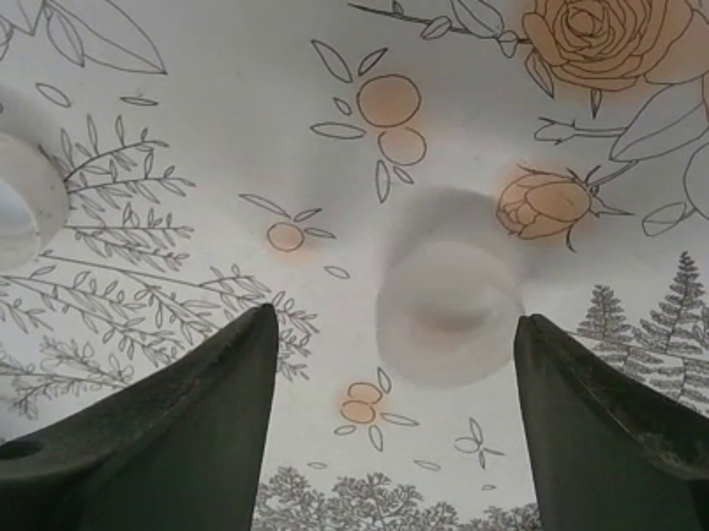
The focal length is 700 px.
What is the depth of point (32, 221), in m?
0.146
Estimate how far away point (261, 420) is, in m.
0.133
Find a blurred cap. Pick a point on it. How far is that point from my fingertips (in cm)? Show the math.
Where the fingertips would meet: pixel (393, 323), depth ~ 14.9 cm
Blurred cap: pixel (447, 314), depth ~ 16.6 cm
Ahead = object depth - fingertip depth = 16.6 - 14.9 = 1.7 cm
Right of the fingertips ~ 1.3 cm
Down from the fingertips ~ 0.0 cm
Distance = sqrt(ahead**2 + right**2 + down**2) = sqrt(1.7**2 + 1.3**2 + 0.0**2) = 2.1 cm
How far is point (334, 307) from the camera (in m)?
0.170
